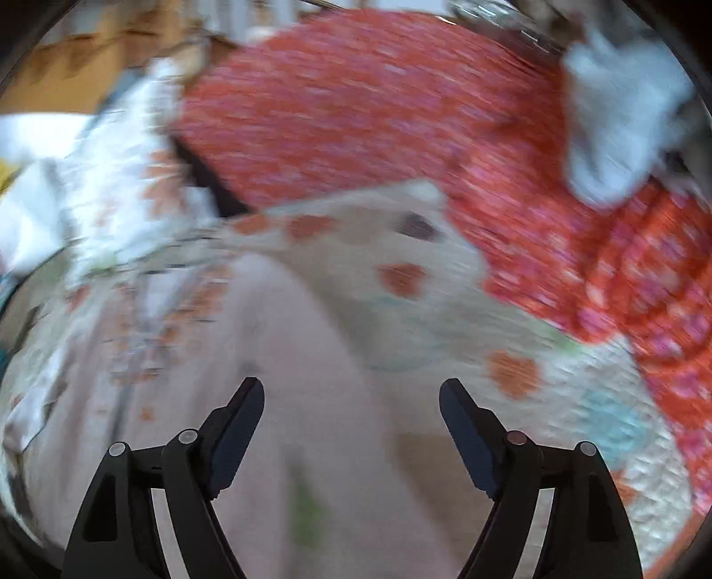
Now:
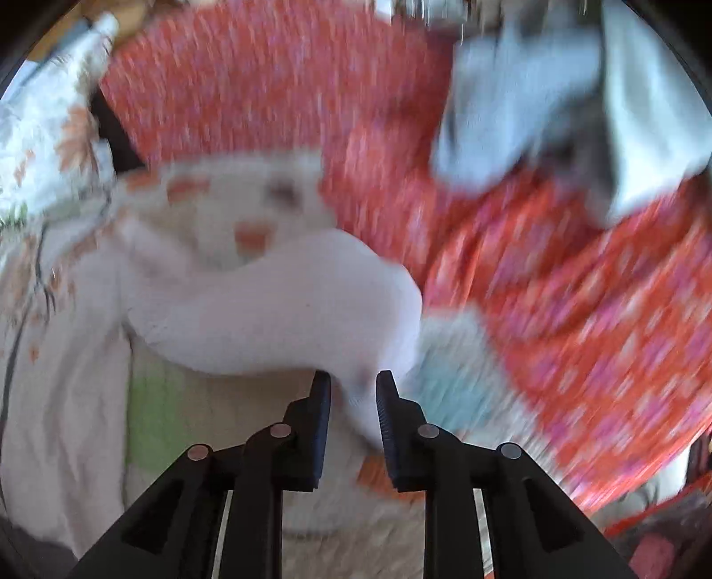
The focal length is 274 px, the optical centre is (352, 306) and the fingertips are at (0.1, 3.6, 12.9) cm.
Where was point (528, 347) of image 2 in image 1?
[672, 369]
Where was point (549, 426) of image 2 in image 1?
[684, 447]
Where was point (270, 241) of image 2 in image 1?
[419, 284]
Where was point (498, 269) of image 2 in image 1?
[642, 289]
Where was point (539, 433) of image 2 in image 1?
[676, 454]
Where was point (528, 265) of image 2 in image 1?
[668, 281]
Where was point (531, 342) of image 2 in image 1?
[674, 364]
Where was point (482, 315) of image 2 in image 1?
[631, 340]
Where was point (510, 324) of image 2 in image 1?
[657, 347]
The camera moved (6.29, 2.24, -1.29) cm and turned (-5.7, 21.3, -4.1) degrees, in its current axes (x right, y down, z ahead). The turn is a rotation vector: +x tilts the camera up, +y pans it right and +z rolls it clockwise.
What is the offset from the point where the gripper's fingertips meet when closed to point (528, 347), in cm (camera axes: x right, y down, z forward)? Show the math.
Match in image 1: (672, 369)
Lens distortion: too large to triangulate
Depth by eye ≈ 23.1 cm
Right of the camera ≈ 17.7 cm
Down from the camera ≈ 4.1 cm
Offset = (right, down, depth) - fingertips = (17.7, 4.1, 23.1) - (0.1, 3.6, 12.9) = (17.6, 0.5, 10.2) cm
If I closed now, would that point be between the fingertips? no
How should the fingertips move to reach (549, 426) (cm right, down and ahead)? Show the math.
Match in image 1: (684, 447)
Lens distortion: too large to triangulate
Depth by eye ≈ 19.9 cm
Right of the camera ≈ 19.6 cm
Down from the camera ≈ 12.0 cm
Offset = (right, down, depth) - fingertips = (19.6, 12.0, 19.9) - (0.1, 3.6, 12.9) = (19.5, 8.4, 7.0) cm
If I closed now, would that point be between the fingertips? no
